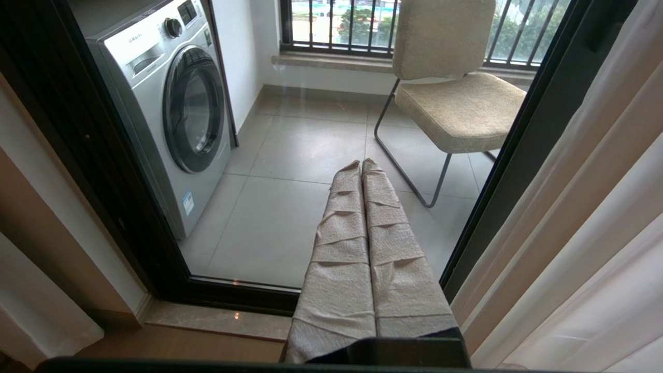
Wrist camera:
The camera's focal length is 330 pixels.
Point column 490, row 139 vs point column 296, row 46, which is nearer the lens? point column 490, row 139
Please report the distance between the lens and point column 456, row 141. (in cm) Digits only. 128
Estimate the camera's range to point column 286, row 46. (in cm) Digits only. 218
